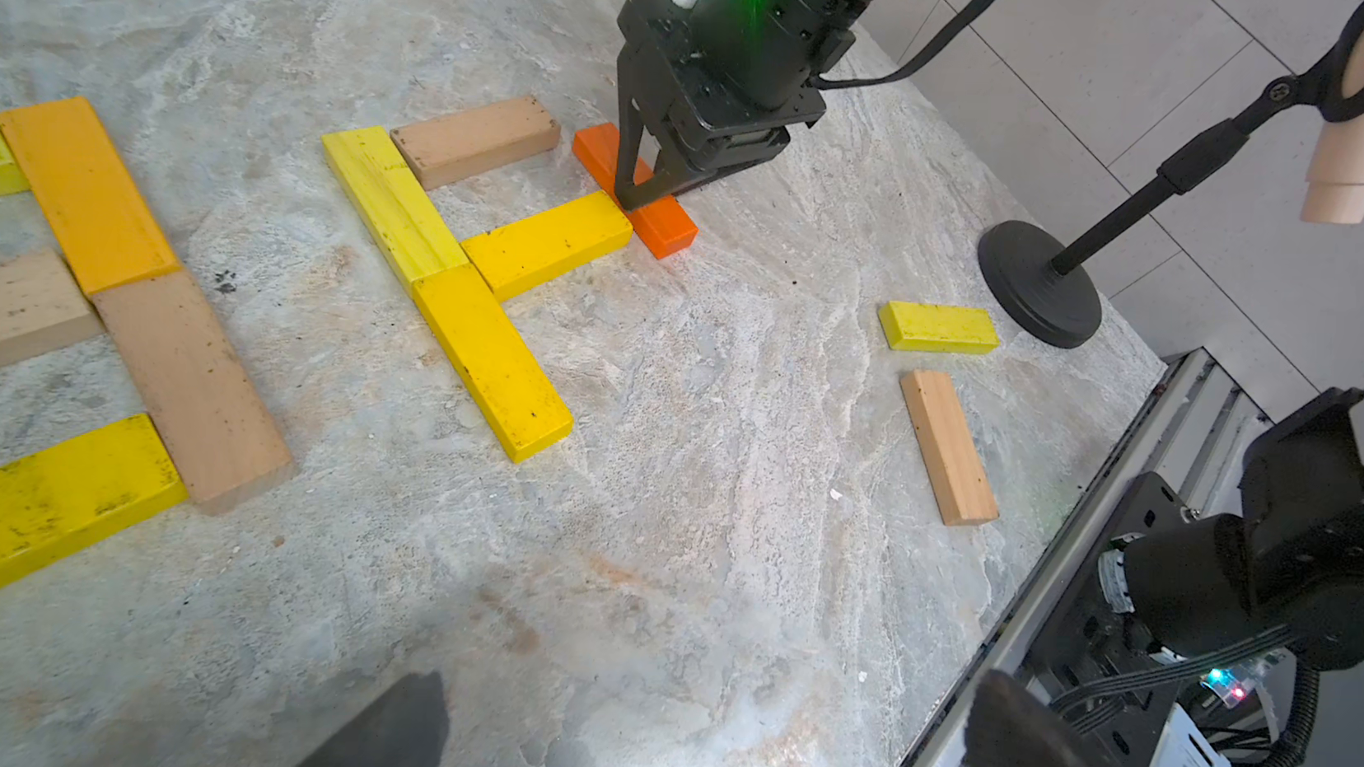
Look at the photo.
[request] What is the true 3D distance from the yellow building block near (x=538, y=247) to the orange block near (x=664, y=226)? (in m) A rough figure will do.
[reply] About 0.08 m.
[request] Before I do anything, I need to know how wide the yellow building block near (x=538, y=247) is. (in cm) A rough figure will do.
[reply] About 3 cm.
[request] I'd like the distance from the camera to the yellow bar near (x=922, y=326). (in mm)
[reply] About 369 mm.
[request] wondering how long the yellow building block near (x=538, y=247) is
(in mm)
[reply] About 85 mm.
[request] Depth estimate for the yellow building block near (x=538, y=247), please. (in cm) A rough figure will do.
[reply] About 28 cm.
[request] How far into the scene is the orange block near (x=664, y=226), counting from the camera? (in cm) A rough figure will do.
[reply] About 32 cm.
